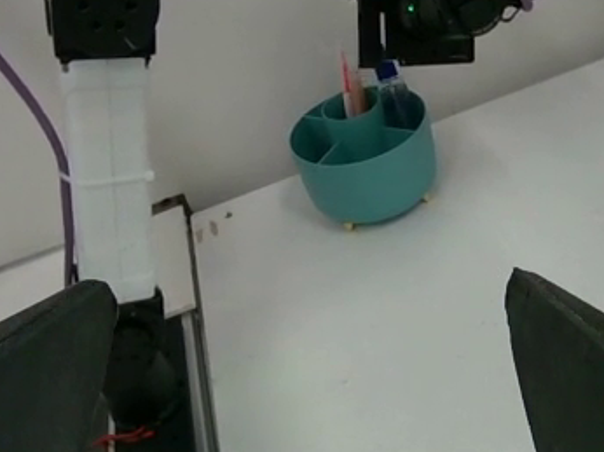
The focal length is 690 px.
Question: Determine whether the spot at pixel (575,273) is located at a distance greater than 10 inches from the camera. Return a boolean.
Answer: True

Question: how far away is the spot at pixel (585,404) from the camera in this shot
In inches, please.
Answer: Approximately 4.0 inches

Question: Range to the spot at pixel (430,212) in inches?
Answer: Approximately 28.5 inches

Question: Less than 30 inches from the camera: is that where the spot at pixel (124,161) is? Return a boolean.
Answer: True

Question: does the camera sit more than 70 inches from the spot at pixel (156,114)
Return a boolean.
Answer: False

